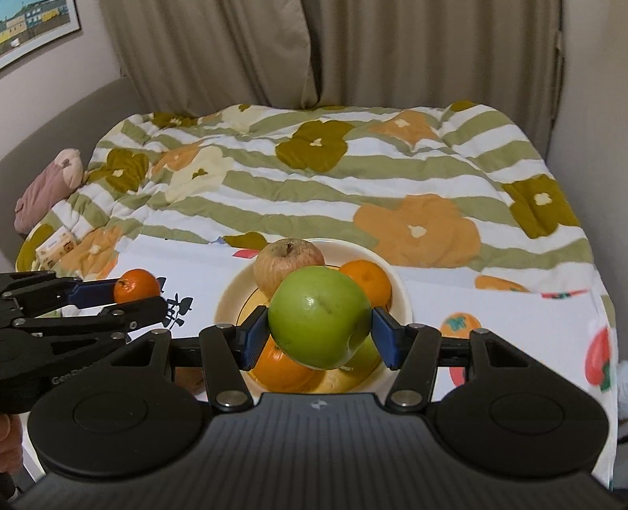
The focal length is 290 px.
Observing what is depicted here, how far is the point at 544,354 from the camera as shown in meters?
0.23

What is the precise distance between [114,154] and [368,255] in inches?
48.58

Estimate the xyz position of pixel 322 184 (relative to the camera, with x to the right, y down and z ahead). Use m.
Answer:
(0.022, -0.187, 0.781)

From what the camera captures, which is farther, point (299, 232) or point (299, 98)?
point (299, 98)

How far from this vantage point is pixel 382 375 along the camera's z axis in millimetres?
228

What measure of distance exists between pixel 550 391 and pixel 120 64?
197.5 centimetres

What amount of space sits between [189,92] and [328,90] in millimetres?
778

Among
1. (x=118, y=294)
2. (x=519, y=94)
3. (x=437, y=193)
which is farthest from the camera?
(x=519, y=94)

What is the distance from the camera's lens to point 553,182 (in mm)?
614

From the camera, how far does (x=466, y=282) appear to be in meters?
0.33

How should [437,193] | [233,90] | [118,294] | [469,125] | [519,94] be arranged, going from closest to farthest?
1. [118,294]
2. [437,193]
3. [469,125]
4. [519,94]
5. [233,90]

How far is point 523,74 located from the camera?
813 mm

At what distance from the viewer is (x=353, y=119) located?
3.318ft

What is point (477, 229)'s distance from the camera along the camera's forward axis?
1.879ft

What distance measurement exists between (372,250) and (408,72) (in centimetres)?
87.4

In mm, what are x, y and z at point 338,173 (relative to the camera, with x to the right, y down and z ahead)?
(67, -223, 794)

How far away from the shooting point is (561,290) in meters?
0.41

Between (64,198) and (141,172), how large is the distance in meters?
0.35

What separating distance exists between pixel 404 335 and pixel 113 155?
4.453 ft

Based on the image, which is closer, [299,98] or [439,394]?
[439,394]

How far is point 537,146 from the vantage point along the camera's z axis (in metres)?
0.97

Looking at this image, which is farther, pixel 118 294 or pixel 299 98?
pixel 299 98

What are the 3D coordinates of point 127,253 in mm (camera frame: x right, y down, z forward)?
(-320, 0, 437)
